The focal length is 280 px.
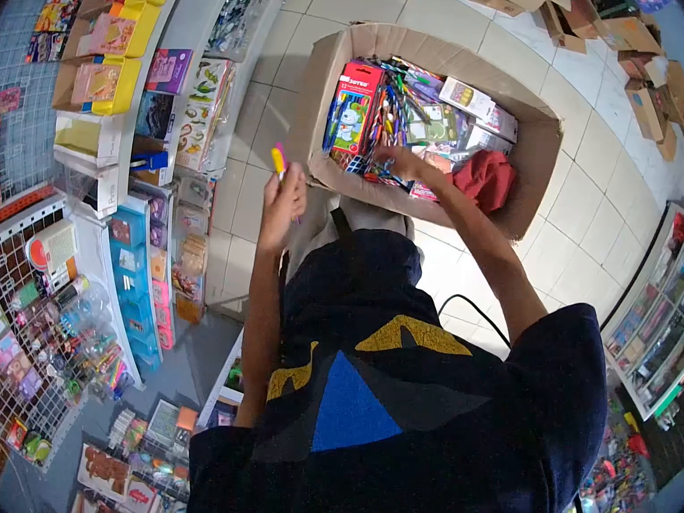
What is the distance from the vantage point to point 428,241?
1.79m

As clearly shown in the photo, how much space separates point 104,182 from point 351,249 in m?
0.70

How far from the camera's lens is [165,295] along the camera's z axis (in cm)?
107.7

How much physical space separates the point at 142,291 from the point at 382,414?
103.3cm

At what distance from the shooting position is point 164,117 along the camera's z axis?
2.246 ft

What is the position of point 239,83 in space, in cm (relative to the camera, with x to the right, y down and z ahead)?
(-42.4, -71.9, 92.1)

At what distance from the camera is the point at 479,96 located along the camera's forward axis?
1.707 ft

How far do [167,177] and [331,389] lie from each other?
97.7 cm

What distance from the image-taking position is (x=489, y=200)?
0.59 m

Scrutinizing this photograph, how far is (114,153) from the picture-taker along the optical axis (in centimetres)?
52.0

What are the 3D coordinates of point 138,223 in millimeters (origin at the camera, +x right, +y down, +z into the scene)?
(-692, -114, 741)

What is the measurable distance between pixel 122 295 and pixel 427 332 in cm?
117.3

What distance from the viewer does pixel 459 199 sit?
1.342 feet

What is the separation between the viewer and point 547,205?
1228 mm

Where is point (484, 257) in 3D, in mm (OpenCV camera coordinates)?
(213, 1, 373)

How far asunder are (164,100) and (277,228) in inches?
29.66

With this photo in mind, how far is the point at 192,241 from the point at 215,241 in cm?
16.1

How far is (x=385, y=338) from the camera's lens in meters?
0.29
